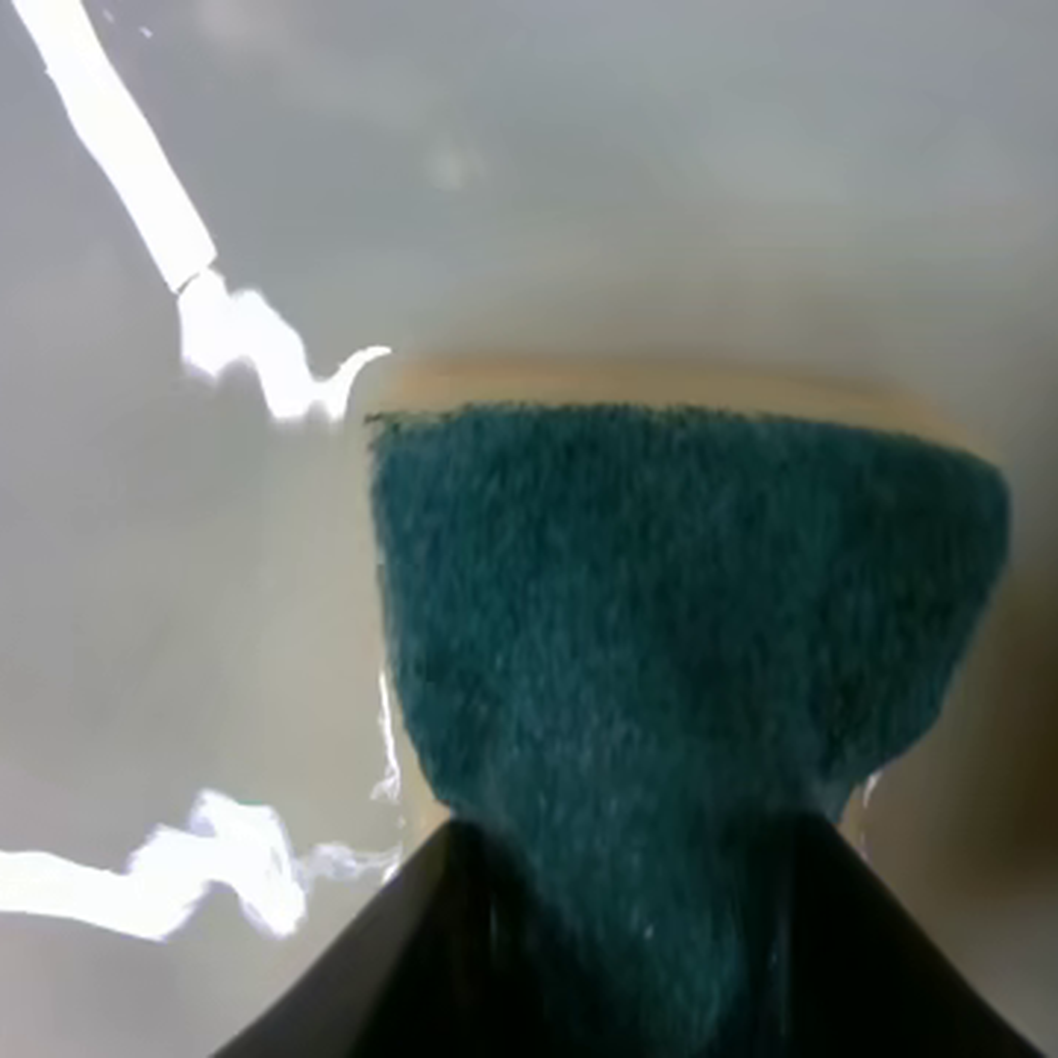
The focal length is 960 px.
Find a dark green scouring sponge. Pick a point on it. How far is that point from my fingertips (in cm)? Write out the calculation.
Where the fingertips would meet: pixel (629, 869), depth ≈ 9.5 cm
Dark green scouring sponge: pixel (686, 583), depth ≈ 7.6 cm
Ahead = object depth - fingertip depth = 7.6 - 9.5 = -1.9 cm
Right of the fingertips ≈ 0.5 cm
Down from the fingertips ≈ -3.0 cm
Straight-line distance = sqrt(ahead^2 + right^2 + down^2) = sqrt((-1.9)^2 + 0.5^2 + (-3.0)^2) = 3.6 cm
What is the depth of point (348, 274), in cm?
9.9
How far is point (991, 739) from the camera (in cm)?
11.1
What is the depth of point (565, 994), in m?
0.084
